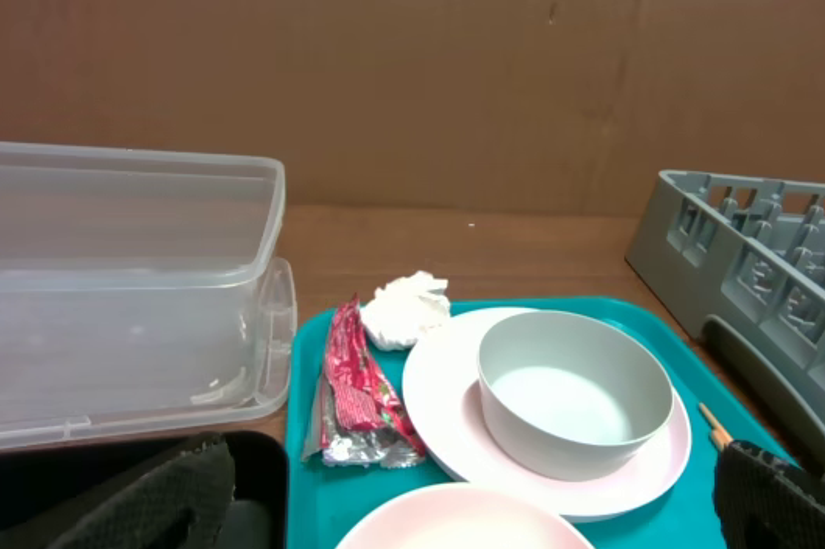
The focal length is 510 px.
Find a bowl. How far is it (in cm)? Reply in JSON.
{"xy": [573, 381], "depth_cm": 36.2}
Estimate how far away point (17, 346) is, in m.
0.247
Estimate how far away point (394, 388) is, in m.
0.344
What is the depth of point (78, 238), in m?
0.388
